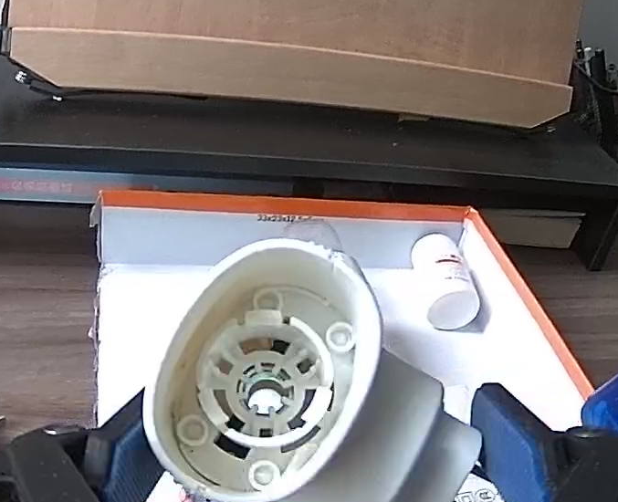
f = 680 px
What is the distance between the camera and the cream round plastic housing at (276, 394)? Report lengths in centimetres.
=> That's 12.6 cm.
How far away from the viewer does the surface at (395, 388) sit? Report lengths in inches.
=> Around 5.0 in.
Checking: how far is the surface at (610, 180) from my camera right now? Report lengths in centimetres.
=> Looks like 44.4 cm.
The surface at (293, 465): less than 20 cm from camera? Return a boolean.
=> True
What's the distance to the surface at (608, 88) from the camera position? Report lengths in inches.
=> It's 21.9 in away.
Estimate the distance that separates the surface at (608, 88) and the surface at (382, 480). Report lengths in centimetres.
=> That's roughly 53.7 cm.
